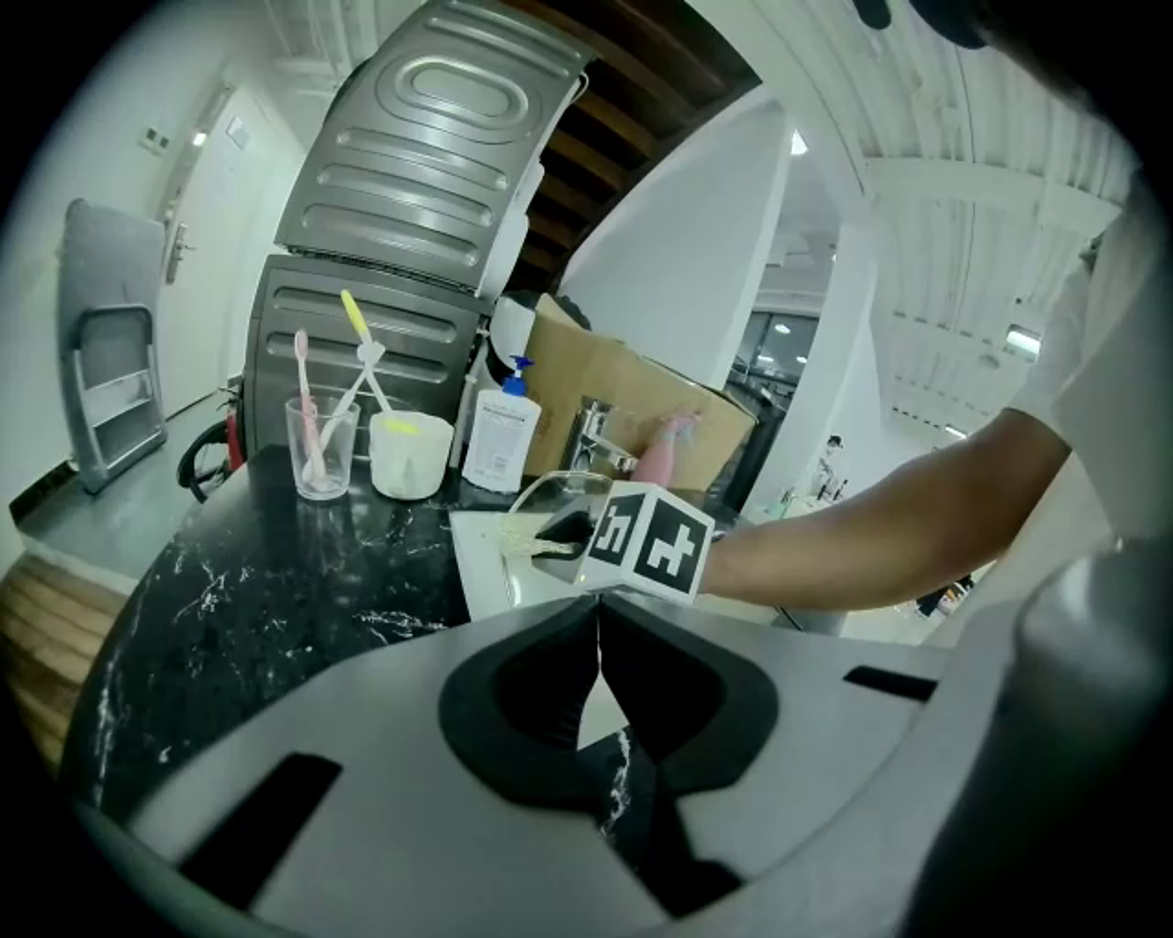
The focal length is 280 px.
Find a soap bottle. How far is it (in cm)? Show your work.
Position in the image: (506, 414)
Edges: (475, 417), (534, 429)
Apparent span = sqrt((534 - 475)^2 + (429 - 417)^2) = 60 px
Actual span ≈ 8.7 cm
Distance = focal length * actual span / apparent span = 280 * 8.7 / 60 = 40.6 cm
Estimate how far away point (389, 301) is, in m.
0.460
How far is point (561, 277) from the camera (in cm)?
215.9
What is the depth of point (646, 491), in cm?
18.3
